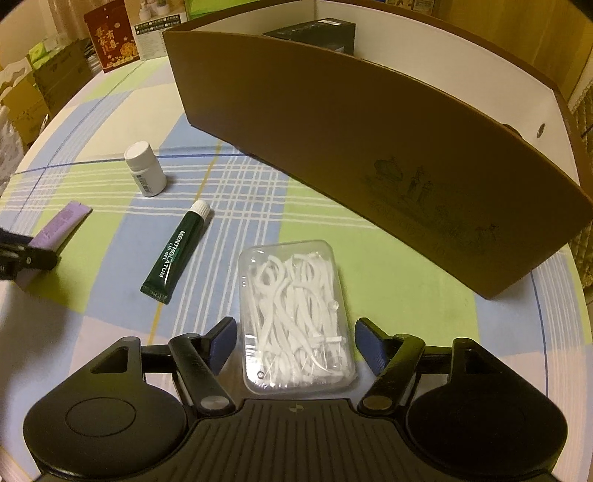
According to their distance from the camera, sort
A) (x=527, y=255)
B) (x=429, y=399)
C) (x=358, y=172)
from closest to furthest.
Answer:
(x=429, y=399) < (x=527, y=255) < (x=358, y=172)

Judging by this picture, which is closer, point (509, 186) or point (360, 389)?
point (509, 186)

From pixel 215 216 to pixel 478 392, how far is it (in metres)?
0.202

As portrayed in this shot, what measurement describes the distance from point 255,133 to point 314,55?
101 mm

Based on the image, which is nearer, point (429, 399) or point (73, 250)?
point (429, 399)

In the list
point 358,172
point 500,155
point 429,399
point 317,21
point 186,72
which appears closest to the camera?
point 429,399

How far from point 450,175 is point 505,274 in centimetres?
7.8

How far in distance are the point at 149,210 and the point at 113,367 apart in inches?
7.09

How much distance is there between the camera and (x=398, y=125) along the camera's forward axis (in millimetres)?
123

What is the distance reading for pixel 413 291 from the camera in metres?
0.176

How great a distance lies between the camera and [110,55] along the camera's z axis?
0.366 meters

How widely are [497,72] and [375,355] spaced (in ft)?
1.098

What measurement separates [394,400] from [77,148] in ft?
1.415

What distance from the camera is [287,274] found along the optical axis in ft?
0.462

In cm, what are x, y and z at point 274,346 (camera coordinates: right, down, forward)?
(-1.0, 4.1, 12.1)

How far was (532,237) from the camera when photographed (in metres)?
0.108

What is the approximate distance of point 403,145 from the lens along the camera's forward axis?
132mm

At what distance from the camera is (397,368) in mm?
73

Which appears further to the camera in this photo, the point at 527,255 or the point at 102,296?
the point at 102,296

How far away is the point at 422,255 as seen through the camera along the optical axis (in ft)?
0.621

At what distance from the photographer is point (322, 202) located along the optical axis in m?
0.215

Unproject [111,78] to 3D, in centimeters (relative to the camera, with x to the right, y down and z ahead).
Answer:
(-37.4, -36.0, 37.9)

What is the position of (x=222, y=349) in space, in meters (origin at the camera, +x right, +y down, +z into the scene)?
(-0.032, 0.041, 0.114)
